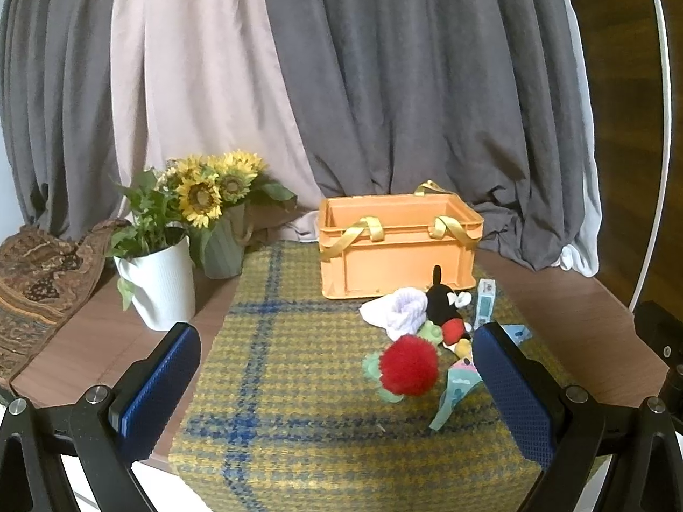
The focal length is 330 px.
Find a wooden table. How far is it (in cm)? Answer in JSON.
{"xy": [87, 348], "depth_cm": 45.7}
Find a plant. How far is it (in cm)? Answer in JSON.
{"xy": [150, 217], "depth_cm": 46.6}
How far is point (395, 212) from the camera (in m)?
0.71
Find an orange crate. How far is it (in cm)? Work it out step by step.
Pixel: (396, 252)
Edge pixels: (318, 248), (481, 234)
Span in the image = √((481 - 318)² + (248 - 234)²) = 164 px
Physical span ≈ 28.6 cm
Depth = focal length · physical span / span in the image = 330 · 28.6 / 164 = 57.5 cm
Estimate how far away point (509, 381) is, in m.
0.08
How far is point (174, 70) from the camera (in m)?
0.65
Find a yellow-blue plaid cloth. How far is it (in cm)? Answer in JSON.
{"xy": [318, 402], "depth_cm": 37.2}
